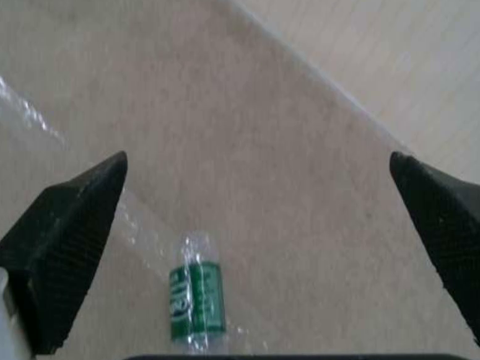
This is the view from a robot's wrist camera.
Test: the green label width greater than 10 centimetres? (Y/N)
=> N
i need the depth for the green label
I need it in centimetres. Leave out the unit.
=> 32.8
